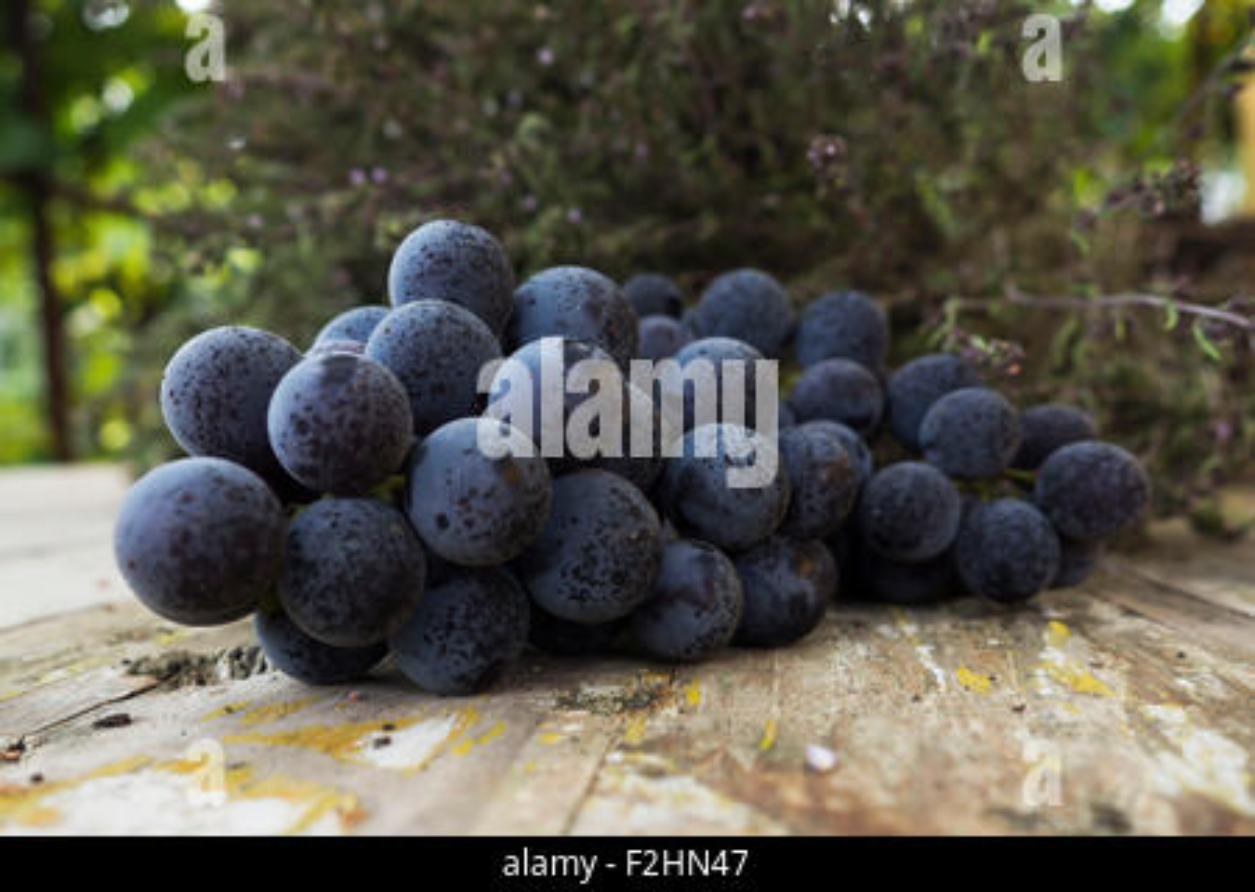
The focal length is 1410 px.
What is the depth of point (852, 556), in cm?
20.4
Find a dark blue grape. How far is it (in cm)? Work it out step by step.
Location: (199, 542)
Edges: (115, 539), (283, 542)
Apparent size = sqrt((283 - 115)**2 + (542 - 539)**2) = 168 px
True size ~ 1.7 cm
Depth = focal length * true size / apparent size = 1410 * 1.7 / 168 = 14.3 cm
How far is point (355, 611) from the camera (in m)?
0.15
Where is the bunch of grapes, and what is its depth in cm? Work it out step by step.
Location: (601, 531)
Edges: (132, 489), (1136, 472)
Apparent size = sqrt((1136 - 132)**2 + (489 - 472)**2) = 1004 px
True size ~ 11.7 cm
Depth = focal length * true size / apparent size = 1410 * 11.7 / 1004 = 16.4 cm
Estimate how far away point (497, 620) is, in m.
0.16
